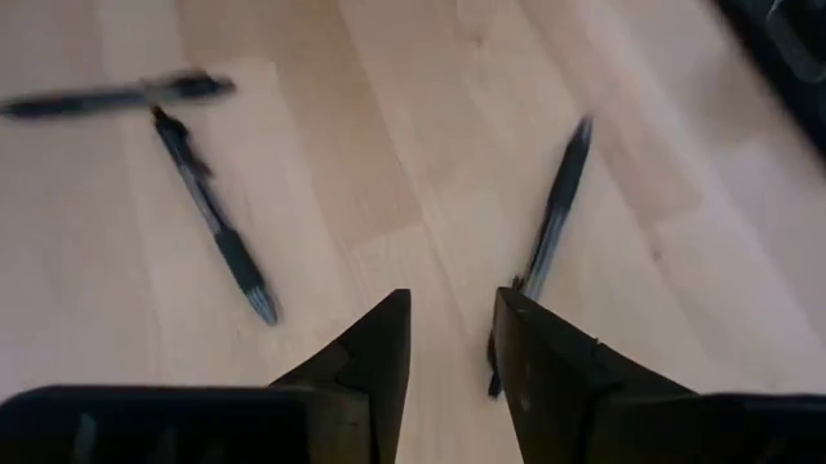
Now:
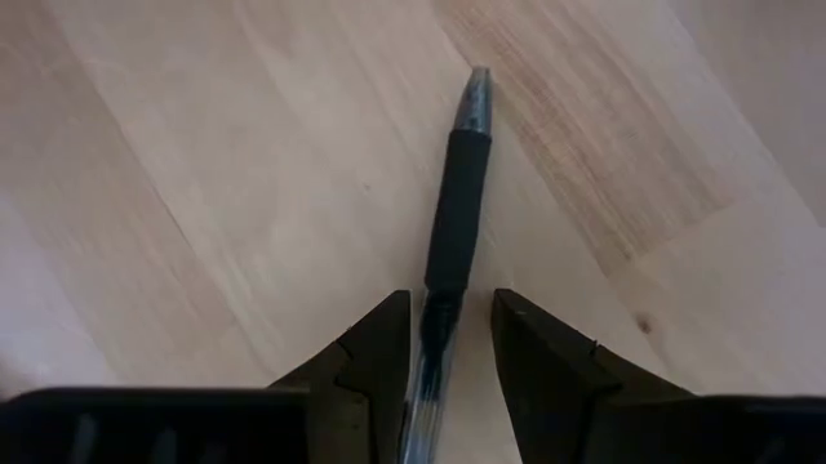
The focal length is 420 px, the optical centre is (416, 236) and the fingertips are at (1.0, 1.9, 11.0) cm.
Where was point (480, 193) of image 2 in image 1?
[578, 180]
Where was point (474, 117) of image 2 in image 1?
[581, 139]
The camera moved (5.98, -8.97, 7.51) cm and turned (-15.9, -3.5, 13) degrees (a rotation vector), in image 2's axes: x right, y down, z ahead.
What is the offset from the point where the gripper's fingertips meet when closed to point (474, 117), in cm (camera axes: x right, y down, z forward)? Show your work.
Same point in image 1: (581, 139)
Lens distortion: small
Without the rotation = (581, 139) rotated by (15.9, 3.5, -13) degrees = (590, -45)
Disparity in y = -45 − 117 = -162 px
Pixels from centre = -45 − 236 = -281 px
Depth = (focal length × move down − pixels from centre × move ahead) ÷ disparity = (420 × (-8.97) − (-281) × 7.51) ÷ (-162) = (-3767.4 − (-2110.31)) ÷ (-162) = -1657.09 ÷ (-162) = 10.2 cm
Right of the camera = (x − centre x) × depth ÷ focal length = (474 − 416) × 10.2 ÷ 420 = 1.4 cm
Down from the camera = (y − centre y) × depth ÷ focal length = (117 − 236) × 10.2 ÷ 420 = -2.9 cm
From the fingertips = (right, down, depth) − fingertips = (1.4, -2.9, 10.2) − (1.0, 1.9, 11.0) = (0.4, -4.8, -0.8) cm
Is that point where the fingertips would close? no
